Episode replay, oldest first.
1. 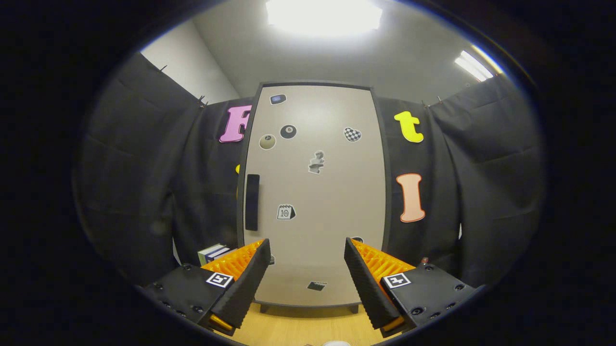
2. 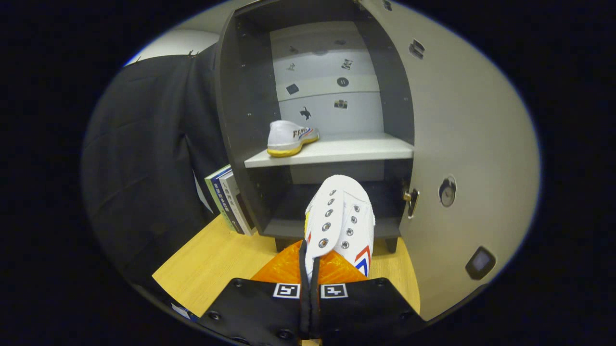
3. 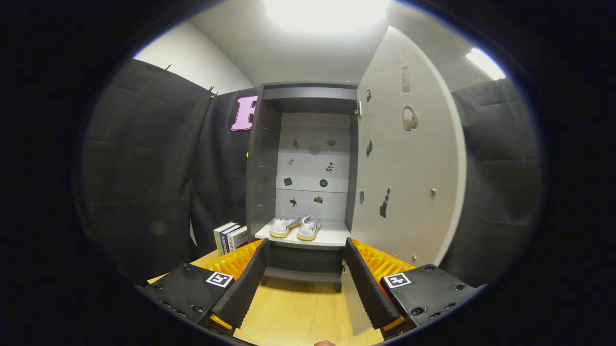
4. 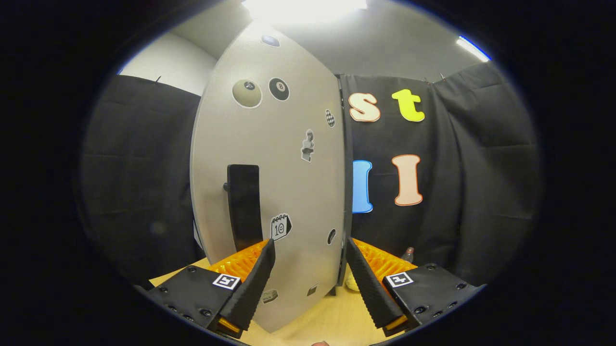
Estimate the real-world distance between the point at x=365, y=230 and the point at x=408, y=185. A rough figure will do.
339 mm
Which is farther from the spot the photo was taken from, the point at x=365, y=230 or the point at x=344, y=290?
the point at x=365, y=230
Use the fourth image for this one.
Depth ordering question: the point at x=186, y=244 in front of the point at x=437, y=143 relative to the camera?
no
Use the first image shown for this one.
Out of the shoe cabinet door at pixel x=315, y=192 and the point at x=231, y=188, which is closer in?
the shoe cabinet door at pixel x=315, y=192
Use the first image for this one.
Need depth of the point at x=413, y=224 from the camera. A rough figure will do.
707 mm
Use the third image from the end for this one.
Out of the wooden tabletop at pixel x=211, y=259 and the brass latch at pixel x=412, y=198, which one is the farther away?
the wooden tabletop
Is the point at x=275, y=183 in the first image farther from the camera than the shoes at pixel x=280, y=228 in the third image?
no
